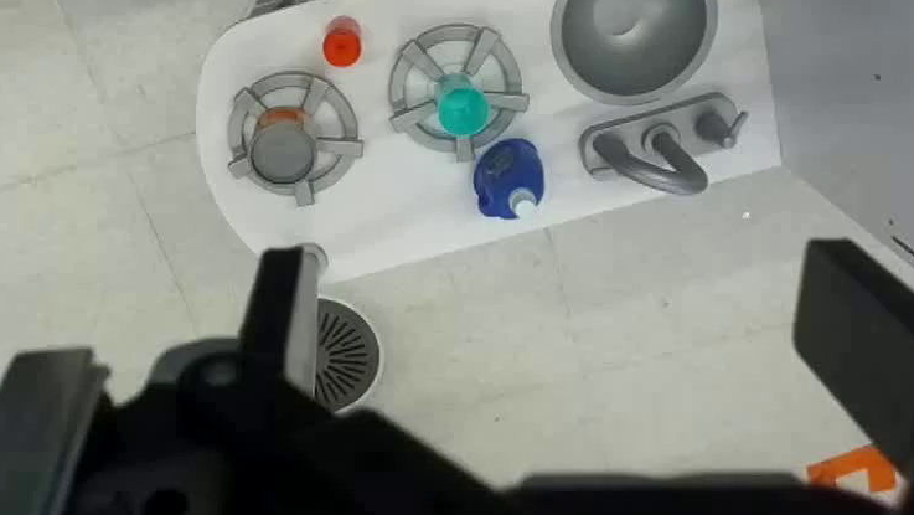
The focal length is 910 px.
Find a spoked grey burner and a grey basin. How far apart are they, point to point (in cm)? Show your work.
Spoked grey burner: at (292, 119), depth ≈ 87.7 cm
Grey basin: at (639, 8), depth ≈ 91.2 cm
Difference in the image plane ≈ 36.2 cm
Depth difference = 91.2 - 87.7 = 3.5 cm
Straight-line distance = sqrt(difference in the image plane^2 + depth difference^2) = sqrt(36.2^2 + 3.5^2) = 36.4 cm
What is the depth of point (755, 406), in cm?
162.5
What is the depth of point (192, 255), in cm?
149.7
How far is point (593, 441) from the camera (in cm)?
165.0
